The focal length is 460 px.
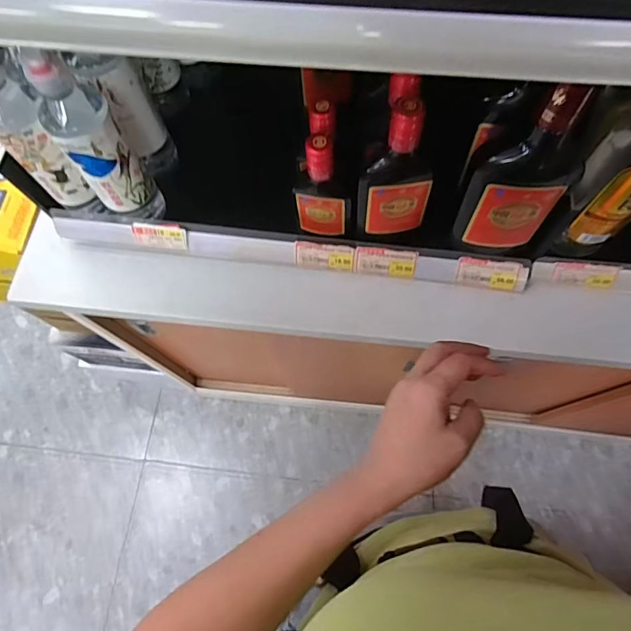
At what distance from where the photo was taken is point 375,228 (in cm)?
50.3

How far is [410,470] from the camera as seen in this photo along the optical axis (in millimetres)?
327

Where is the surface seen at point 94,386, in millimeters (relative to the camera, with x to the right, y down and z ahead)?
(-651, 207, 1370)

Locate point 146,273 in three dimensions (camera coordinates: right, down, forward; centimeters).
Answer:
(-21.5, -5.4, 58.4)

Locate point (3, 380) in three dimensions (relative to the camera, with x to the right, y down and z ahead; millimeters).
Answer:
(-948, 194, 1413)

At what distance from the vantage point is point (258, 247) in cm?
56.8

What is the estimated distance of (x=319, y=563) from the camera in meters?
0.350

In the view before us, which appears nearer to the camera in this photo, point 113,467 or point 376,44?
point 376,44

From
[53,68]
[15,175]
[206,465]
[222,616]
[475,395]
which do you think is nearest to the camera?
[222,616]

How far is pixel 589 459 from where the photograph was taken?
121.7cm

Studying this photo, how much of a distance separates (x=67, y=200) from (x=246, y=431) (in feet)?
2.961

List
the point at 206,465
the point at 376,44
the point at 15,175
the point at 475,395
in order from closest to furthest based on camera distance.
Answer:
the point at 376,44 < the point at 15,175 < the point at 475,395 < the point at 206,465

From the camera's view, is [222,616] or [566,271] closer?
[222,616]

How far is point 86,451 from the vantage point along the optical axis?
1.315 meters

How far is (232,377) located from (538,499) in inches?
34.85

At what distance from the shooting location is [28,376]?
1402 mm

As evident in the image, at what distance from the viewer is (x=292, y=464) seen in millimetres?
1265

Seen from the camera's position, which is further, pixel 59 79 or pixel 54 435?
pixel 54 435

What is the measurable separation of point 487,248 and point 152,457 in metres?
1.129

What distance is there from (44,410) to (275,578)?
1.283m

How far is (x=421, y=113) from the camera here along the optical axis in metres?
0.369

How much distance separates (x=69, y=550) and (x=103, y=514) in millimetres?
111

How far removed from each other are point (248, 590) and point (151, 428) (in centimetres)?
108.4
